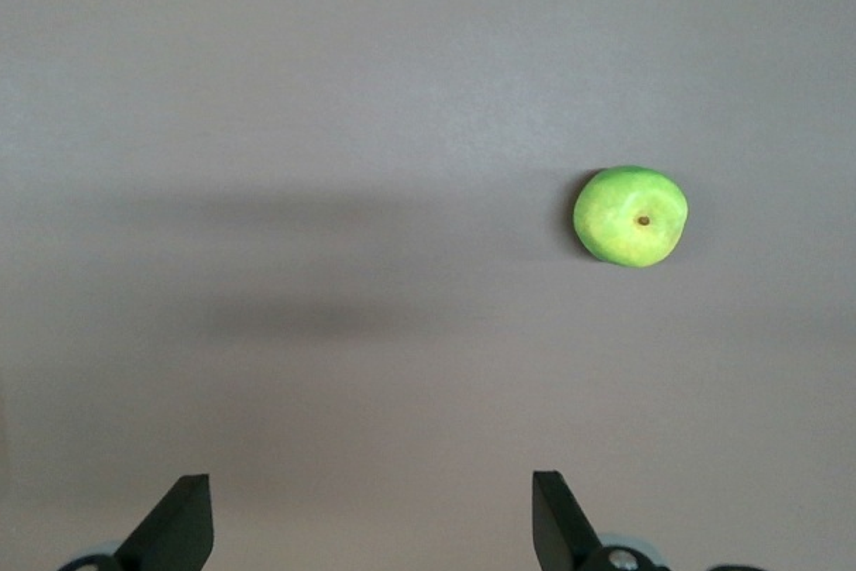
Determine whether the round green apple @ (632, 207) is positioned to the right of the gripper in the frame.
1: Yes
2: No

1

how far forward along the tool axis is the round green apple @ (632, 207) relative to the finger tips
1: 10 inches
2: 7 inches
3: 5 inches
4: 3 inches

1

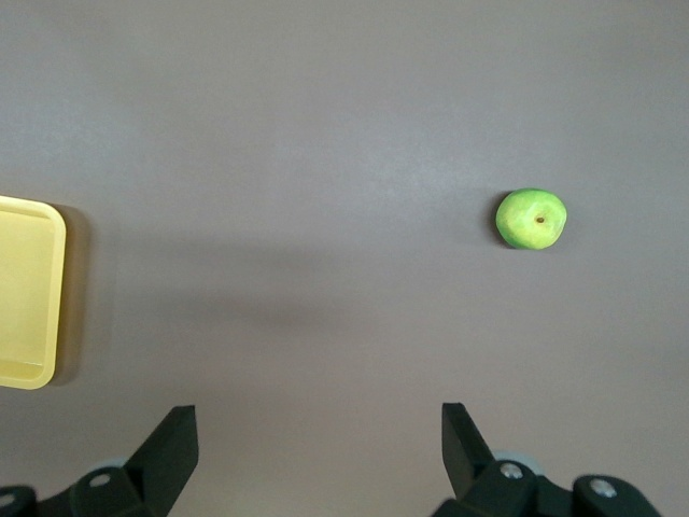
Determine whether the round green apple @ (532, 214) is positioned to the right of the gripper in the frame.
1: No
2: Yes

2

how far forward along the tool axis is the round green apple @ (532, 214) relative to the finger tips
1: 26 inches
2: 14 inches

2

